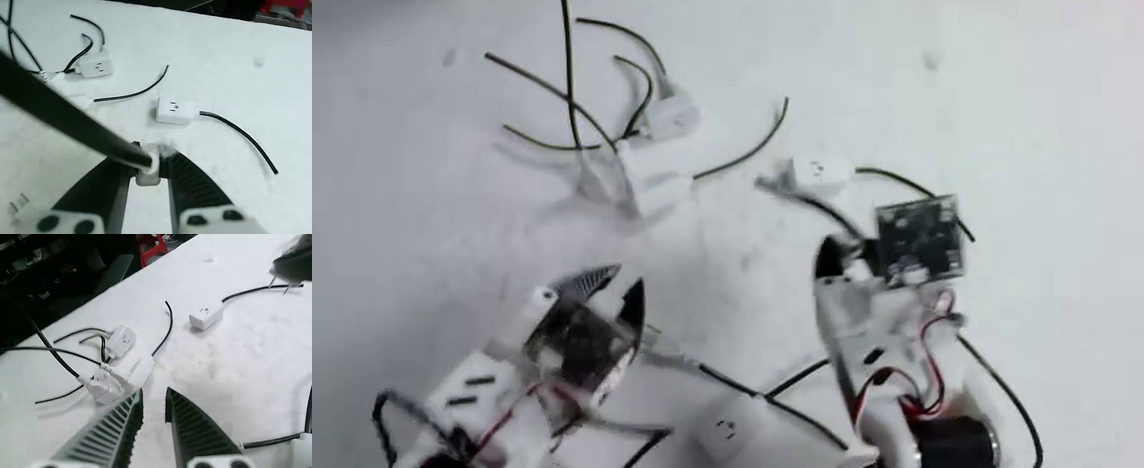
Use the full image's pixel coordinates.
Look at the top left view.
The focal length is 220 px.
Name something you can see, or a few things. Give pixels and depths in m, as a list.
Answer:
- loose white plug [26, 213]: 0.226 m
- white outlet socket [174, 111]: 0.283 m
- small two-prong plug [147, 170]: 0.117 m

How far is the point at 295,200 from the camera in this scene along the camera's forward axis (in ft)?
0.811

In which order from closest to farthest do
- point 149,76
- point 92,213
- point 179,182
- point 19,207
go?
point 92,213 < point 179,182 < point 19,207 < point 149,76

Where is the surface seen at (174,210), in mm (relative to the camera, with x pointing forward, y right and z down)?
(86, 5, 36)

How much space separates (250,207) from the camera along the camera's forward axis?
24.1cm

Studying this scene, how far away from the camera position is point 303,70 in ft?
1.191

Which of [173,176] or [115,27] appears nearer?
[173,176]

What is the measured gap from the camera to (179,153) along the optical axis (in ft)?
0.404

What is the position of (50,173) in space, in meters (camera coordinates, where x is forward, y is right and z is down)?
(0.254, -0.127, 0.065)

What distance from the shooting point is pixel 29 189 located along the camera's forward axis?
0.797ft

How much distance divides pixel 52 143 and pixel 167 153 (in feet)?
0.676

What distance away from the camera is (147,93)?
0.322m

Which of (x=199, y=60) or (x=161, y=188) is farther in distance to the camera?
(x=199, y=60)

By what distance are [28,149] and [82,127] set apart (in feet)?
0.820

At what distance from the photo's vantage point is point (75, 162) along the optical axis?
0.858 ft

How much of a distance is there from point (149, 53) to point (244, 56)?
0.162m

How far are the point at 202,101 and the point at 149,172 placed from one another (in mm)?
215

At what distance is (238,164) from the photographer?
267mm
